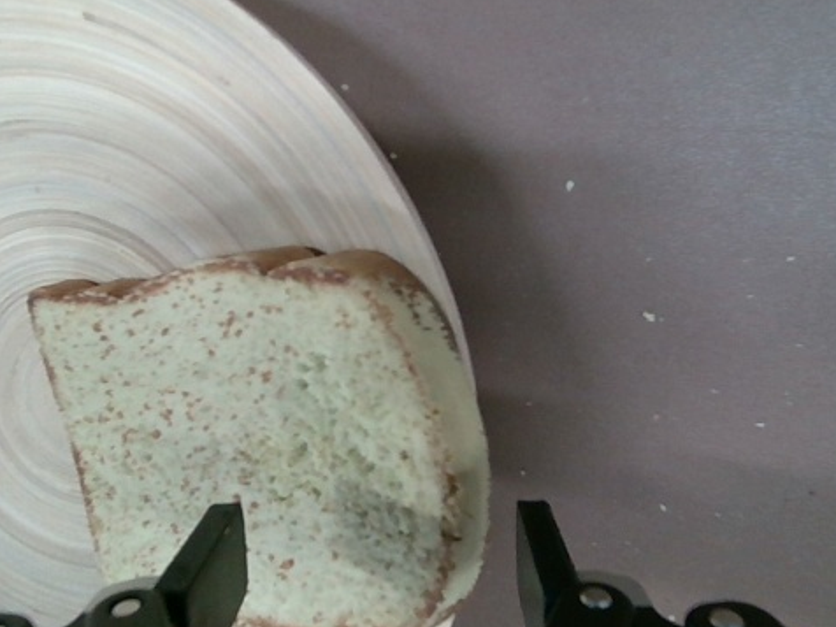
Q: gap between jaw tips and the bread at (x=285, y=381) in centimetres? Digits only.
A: 4.4
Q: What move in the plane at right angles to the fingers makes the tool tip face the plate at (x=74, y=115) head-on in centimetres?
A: 9.6 left and 10.6 up
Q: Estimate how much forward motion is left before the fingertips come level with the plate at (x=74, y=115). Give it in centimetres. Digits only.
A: 5.8
